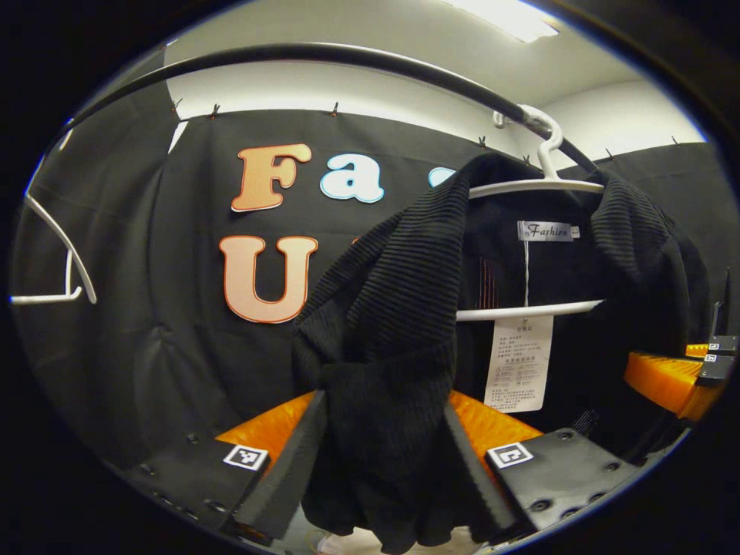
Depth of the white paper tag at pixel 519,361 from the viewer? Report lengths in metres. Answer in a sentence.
The white paper tag at pixel 519,361 lies at roughly 0.148 metres from the camera.
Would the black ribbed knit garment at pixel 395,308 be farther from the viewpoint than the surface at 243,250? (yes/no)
no
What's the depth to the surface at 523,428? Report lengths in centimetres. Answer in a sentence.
The surface at 523,428 has a depth from the camera of 7.0 centimetres.
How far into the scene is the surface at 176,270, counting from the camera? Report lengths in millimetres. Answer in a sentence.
Seen from the camera, the surface at 176,270 lies at a depth of 628 millimetres.
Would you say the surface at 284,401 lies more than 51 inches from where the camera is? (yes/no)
no
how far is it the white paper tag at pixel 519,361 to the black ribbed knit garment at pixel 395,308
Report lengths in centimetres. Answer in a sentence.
The distance from the white paper tag at pixel 519,361 to the black ribbed knit garment at pixel 395,308 is 11.4 centimetres.
